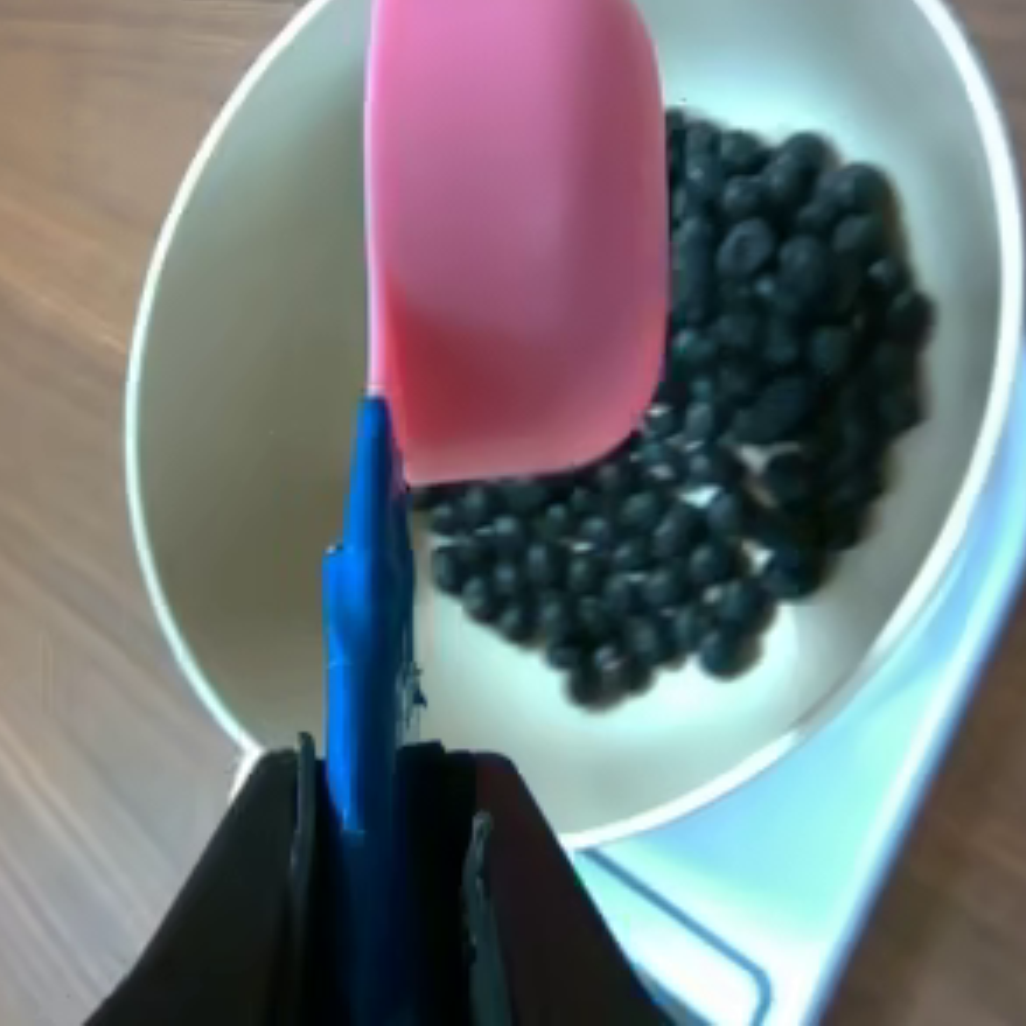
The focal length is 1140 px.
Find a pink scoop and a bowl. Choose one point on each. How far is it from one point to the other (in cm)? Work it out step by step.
Pink scoop: at (520, 236), depth ≈ 12.2 cm
Bowl: at (807, 33), depth ≈ 19.4 cm
Offset across the image ≈ 7.3 cm
Depth offset = 19.4 - 12.2 = 7.2 cm
Straight-line distance = √(offset across the image² + depth offset²) = √(7.3² + 7.2²) = 10.3 cm
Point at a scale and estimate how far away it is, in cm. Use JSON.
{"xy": [730, 891], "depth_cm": 22.0}
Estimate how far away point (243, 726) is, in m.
0.201
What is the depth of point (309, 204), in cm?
25.4
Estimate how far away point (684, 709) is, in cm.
21.0
